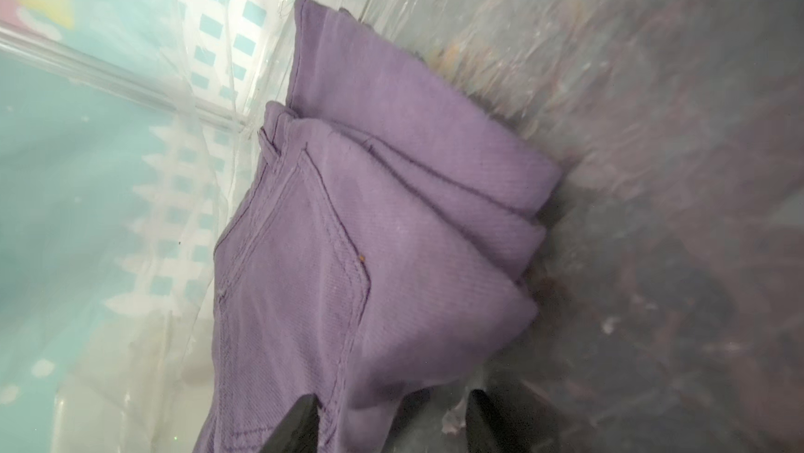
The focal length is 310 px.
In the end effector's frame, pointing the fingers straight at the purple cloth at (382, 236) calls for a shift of 0.5 centimeters to the left and 3.9 centimeters up.
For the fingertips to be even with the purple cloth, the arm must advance 3.8 centimeters.
